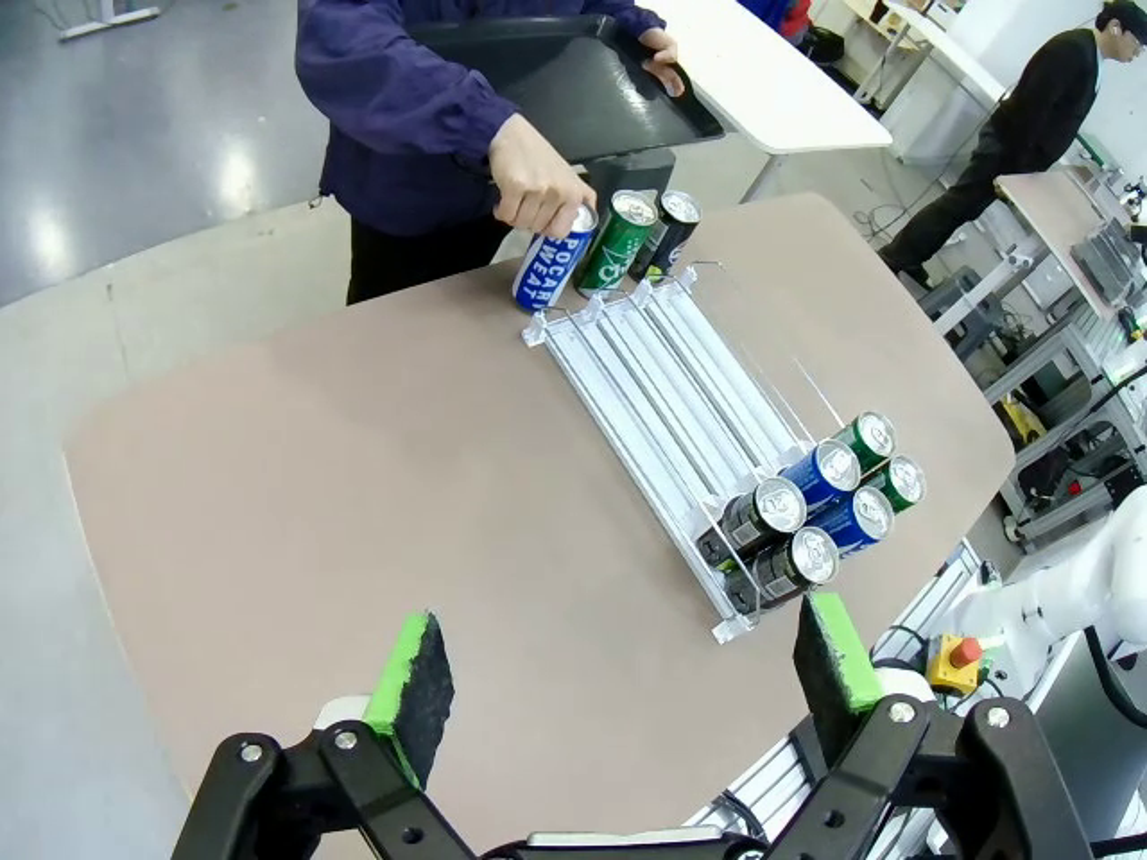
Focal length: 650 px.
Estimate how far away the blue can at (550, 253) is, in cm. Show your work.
Real size ≈ 4.7 cm
Edges: (533, 244), (573, 267)
Size in pixels = √((573 − 533)² + (267 − 244)²) = 46 px
Depth = focal length × real size ÷ size in pixels = 650 × 4.7 ÷ 46 = 66.4 cm
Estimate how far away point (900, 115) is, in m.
3.149
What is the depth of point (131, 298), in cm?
143.1
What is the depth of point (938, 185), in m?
3.262
